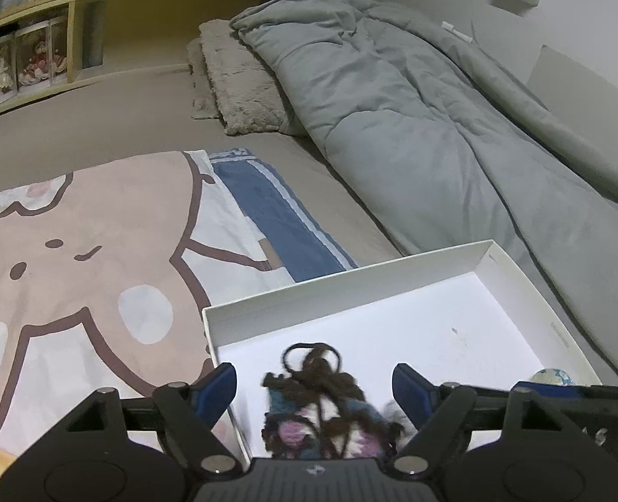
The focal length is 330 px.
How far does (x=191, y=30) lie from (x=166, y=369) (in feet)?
3.694

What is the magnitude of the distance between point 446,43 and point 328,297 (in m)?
0.653

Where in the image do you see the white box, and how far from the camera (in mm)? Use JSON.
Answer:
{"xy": [403, 276], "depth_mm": 288}

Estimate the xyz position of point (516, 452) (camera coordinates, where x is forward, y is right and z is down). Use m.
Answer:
(0.050, 0.046, 0.042)

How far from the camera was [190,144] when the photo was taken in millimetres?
518

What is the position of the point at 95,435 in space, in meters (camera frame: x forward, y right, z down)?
(0.057, -0.052, 0.042)

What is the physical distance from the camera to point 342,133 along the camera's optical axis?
18.56 inches

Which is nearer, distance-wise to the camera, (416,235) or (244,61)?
(416,235)

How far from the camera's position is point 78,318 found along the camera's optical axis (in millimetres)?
222

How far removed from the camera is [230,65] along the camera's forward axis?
1.909 ft

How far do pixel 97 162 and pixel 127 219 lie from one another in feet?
0.666

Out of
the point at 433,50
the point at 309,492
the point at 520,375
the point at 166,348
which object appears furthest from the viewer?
the point at 433,50

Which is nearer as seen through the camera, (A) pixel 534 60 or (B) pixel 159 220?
(B) pixel 159 220

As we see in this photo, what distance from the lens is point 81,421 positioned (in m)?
0.066

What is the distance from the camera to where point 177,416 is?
2.93 inches

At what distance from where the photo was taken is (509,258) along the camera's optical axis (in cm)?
31.1

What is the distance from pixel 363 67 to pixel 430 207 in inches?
12.38

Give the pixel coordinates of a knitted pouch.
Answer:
[324, 416]

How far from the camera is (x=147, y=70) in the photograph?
0.741m
